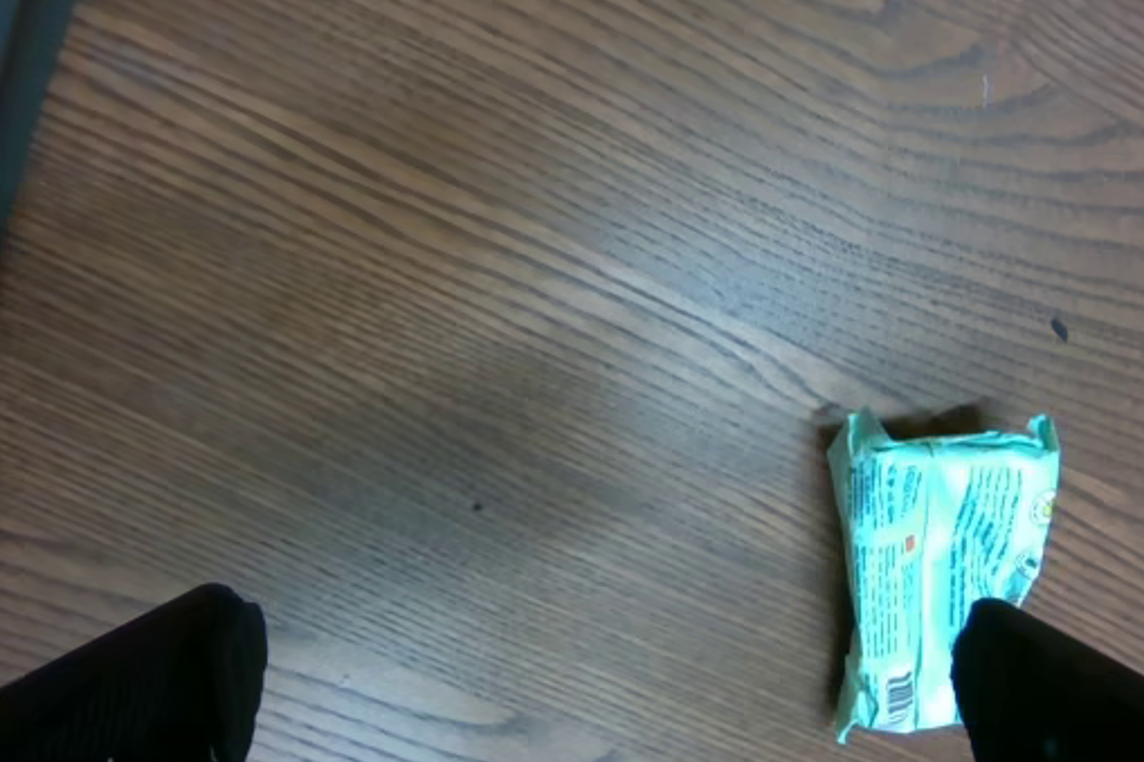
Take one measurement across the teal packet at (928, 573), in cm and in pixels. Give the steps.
True size ≈ 6.6 cm
Opposite edges: (850, 576), (1038, 570)
Apparent size = √((1038 − 850)² + (576 − 570)²) = 188 px
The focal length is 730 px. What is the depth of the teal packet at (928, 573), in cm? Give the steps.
Distance = focal length × true size / apparent size = 730 × 6.6 / 188 = 25.6 cm
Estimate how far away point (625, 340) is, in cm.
25.2
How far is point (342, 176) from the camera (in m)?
0.238
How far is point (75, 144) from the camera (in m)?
0.229
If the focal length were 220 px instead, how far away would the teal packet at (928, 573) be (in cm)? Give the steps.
Distance = focal length × true size / apparent size = 220 × 6.6 / 188 = 7.7 cm
